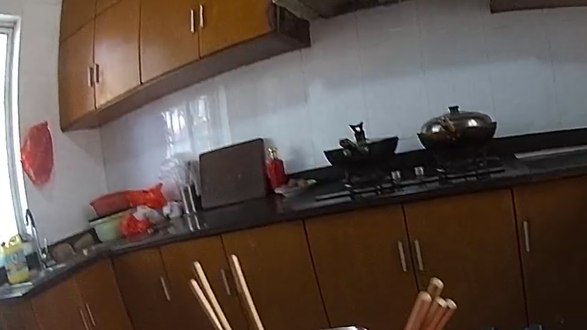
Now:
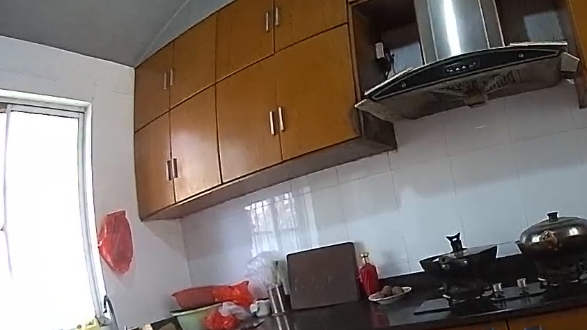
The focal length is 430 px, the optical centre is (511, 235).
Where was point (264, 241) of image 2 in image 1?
[178, 143]
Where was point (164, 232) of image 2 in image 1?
[84, 142]
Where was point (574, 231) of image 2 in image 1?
[472, 123]
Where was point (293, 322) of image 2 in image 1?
[203, 220]
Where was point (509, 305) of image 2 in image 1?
[405, 190]
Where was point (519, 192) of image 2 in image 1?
[425, 89]
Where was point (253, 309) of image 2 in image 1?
[166, 211]
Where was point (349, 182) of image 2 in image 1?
[262, 80]
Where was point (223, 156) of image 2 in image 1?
[143, 57]
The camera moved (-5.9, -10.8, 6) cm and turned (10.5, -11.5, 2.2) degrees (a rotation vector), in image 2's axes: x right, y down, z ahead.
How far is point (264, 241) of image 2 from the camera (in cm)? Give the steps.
Match in image 1: (178, 143)
Lens distortion: too large to triangulate
Estimated depth ≈ 202.1 cm
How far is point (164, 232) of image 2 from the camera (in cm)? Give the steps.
Match in image 1: (84, 142)
Lens distortion: too large to triangulate
Estimated depth ≈ 193.9 cm
